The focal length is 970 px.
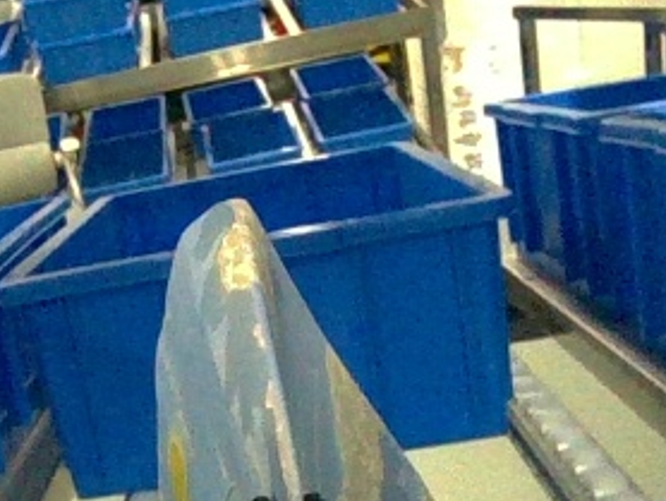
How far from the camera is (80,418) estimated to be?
0.661 metres

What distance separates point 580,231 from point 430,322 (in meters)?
0.246

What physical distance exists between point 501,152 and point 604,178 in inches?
9.94

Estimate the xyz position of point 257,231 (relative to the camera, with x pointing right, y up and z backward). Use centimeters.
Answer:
(-1.1, 0.3, -14.0)

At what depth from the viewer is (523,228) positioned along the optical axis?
3.360ft

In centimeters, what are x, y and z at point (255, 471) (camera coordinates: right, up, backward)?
(-0.8, -2.3, -10.1)

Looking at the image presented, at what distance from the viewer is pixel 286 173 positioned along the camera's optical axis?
102.7 cm

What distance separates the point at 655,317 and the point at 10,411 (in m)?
0.486

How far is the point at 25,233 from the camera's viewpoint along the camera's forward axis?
2.750 feet

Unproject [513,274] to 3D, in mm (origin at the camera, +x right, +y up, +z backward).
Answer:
(180, -25, -1006)

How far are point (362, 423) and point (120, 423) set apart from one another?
0.548 meters

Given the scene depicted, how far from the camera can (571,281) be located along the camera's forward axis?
0.922 meters

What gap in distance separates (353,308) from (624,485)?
20.0 cm

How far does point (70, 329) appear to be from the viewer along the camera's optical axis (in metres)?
0.641

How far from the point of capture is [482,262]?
2.194 ft

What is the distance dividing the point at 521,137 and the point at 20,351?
527 millimetres

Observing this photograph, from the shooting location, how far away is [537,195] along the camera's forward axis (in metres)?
0.976

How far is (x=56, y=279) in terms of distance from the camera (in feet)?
2.046
